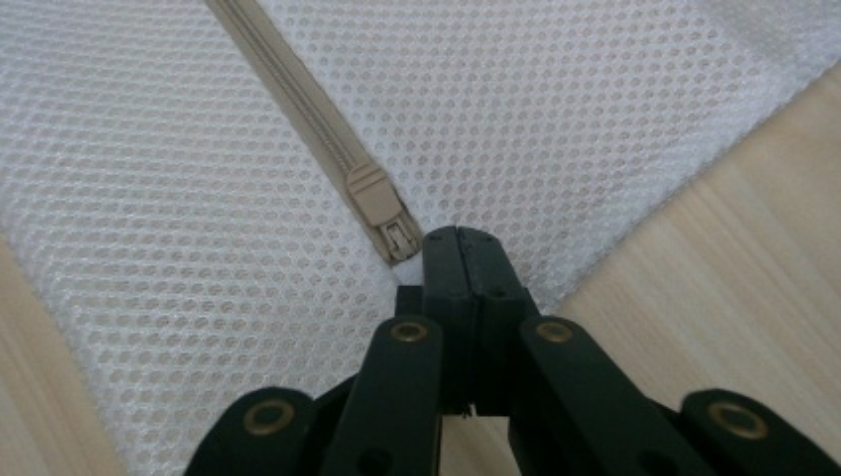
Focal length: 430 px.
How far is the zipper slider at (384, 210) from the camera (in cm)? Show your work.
Actual size ≈ 1.1 cm
Opposite edges: (365, 221), (399, 202)
Size in pixels = √((399 − 365)² + (221 − 202)²) = 39 px
Distance from the camera = focal length × actual size ÷ size in pixels = 430 × 1.1 ÷ 39 = 12.1 cm
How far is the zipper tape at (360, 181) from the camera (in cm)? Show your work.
Actual size ≈ 1.3 cm
Opposite edges: (300, 134), (336, 109)
Size in pixels = √((336 − 300)² + (134 − 109)²) = 44 px
Distance from the camera = focal length × actual size ÷ size in pixels = 430 × 1.3 ÷ 44 = 12.7 cm
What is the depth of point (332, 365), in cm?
9.4
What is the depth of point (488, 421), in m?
0.109
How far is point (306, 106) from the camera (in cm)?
12.6
